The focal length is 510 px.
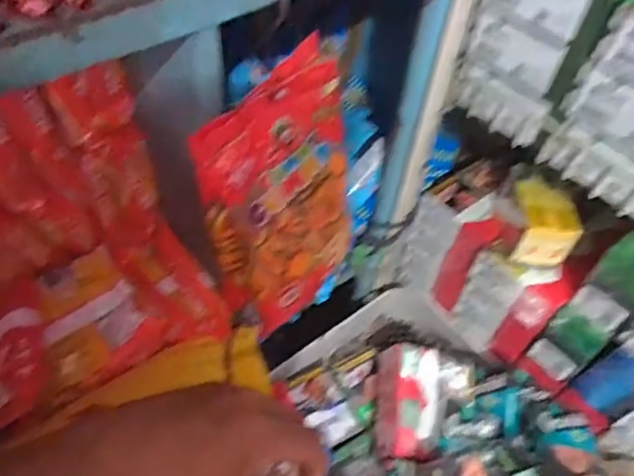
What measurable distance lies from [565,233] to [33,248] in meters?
0.466

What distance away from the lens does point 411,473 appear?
50.5 centimetres

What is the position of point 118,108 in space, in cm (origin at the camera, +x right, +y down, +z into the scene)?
(-15.7, -10.2, 39.7)

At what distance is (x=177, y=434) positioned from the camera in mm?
317

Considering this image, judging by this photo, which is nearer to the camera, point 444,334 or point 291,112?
point 291,112

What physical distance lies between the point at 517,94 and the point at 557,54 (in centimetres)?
4.8

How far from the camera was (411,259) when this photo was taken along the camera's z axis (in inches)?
26.04

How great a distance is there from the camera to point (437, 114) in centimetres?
48.9

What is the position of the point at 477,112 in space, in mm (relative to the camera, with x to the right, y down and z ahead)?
(147, -115, 480)

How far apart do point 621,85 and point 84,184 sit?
0.413 m

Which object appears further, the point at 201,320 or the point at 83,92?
the point at 201,320

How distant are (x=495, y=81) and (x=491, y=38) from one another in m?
0.035

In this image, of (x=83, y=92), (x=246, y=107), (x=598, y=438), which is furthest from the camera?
(x=598, y=438)

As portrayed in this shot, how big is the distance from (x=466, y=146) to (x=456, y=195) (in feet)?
0.267

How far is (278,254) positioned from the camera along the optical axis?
1.368ft

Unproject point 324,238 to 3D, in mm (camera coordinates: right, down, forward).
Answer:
(6, 0, 444)

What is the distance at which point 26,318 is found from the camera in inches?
14.20

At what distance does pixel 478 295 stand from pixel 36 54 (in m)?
0.499

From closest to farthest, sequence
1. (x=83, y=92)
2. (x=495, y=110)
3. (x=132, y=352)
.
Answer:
(x=83, y=92)
(x=132, y=352)
(x=495, y=110)

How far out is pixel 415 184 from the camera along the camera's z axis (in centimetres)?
55.2

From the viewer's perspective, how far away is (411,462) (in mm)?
509

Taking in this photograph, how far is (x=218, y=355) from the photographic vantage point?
0.459m
